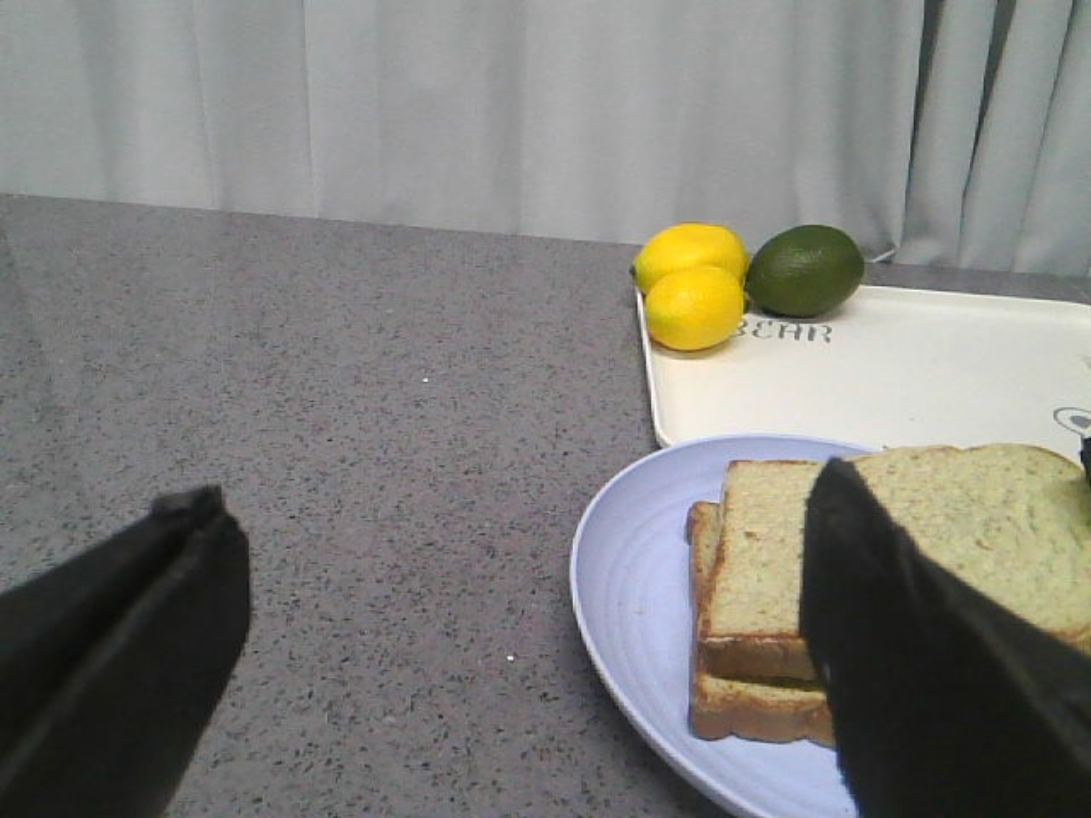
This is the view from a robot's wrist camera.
- How much is the width of the lime?
- About 8.2 centimetres.
- Seen from the camera, which is farther off, the plate or the lime?
- The lime.
